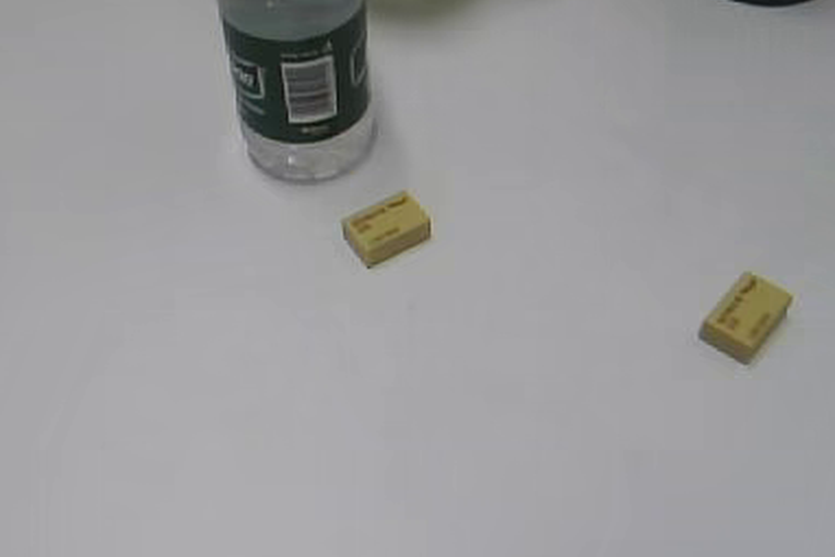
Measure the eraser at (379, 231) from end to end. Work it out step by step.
Actual span: about 3.3 cm
Opposite edges: (352, 246), (422, 210)
Apparent span = sqrt((422 - 352)^2 + (246 - 210)^2) = 79 px
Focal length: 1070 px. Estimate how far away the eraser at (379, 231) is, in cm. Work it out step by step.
Distance from the camera = focal length * actual span / apparent span = 1070 * 3.3 / 79 = 44.7 cm
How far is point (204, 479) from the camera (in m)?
0.387
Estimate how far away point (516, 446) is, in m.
0.393
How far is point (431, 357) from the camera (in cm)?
41.7
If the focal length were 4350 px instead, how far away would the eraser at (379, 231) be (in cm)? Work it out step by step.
Distance from the camera = focal length * actual span / apparent span = 4350 * 3.3 / 79 = 181.7 cm
